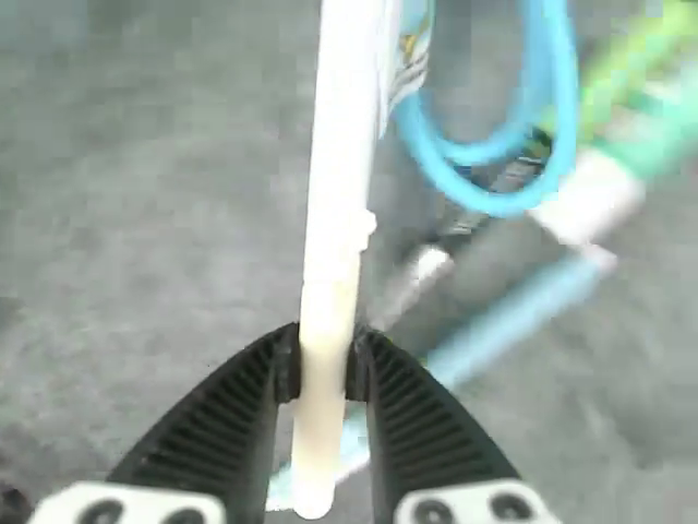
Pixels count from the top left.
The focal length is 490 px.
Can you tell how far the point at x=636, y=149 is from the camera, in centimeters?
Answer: 13.1 cm.
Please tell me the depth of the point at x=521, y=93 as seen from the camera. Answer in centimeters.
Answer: 13.4 cm.
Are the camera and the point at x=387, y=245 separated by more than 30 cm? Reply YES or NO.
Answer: NO.
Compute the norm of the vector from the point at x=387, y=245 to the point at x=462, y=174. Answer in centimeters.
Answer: 3.0 cm.
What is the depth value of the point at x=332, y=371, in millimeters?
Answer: 129 mm.
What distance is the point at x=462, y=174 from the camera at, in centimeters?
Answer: 14.0 cm.
